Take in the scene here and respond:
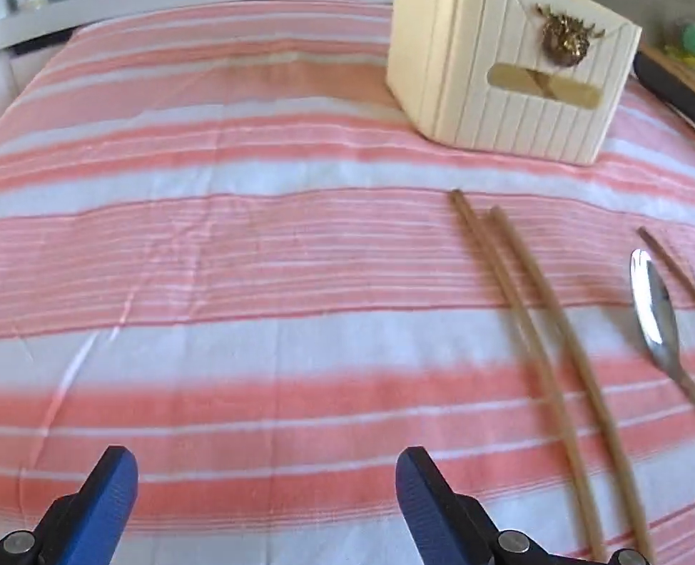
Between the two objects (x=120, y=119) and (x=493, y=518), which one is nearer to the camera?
(x=493, y=518)

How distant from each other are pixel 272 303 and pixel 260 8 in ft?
1.666

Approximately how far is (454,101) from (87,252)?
230mm

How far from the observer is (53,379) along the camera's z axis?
13.8 cm

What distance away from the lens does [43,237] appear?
18.8 cm

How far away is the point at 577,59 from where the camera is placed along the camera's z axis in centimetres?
23.3

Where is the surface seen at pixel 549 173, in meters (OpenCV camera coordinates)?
(0.143, -0.078, 0.280)

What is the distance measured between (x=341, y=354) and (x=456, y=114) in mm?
186

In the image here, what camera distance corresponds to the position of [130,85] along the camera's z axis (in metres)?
0.315

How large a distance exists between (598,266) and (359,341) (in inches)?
5.99

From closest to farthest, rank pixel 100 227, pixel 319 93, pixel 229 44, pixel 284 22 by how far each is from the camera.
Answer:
pixel 100 227 < pixel 319 93 < pixel 229 44 < pixel 284 22

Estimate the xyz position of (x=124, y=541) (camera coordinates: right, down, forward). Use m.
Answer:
(-0.066, 0.079, 0.105)

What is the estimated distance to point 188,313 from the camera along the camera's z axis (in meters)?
0.167

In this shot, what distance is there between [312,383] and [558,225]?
17.6cm

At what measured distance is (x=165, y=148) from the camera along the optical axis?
0.804ft

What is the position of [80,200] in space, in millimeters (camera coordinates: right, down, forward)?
(-143, -50, 209)

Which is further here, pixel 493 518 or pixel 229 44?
pixel 229 44

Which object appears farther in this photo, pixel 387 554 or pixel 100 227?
pixel 100 227

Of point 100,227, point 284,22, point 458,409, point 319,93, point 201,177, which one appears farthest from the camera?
point 284,22

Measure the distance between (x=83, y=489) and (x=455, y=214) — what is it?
210 millimetres

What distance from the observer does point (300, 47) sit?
0.388 m

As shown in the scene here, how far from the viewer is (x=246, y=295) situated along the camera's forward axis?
17.7 cm

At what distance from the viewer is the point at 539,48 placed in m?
0.229
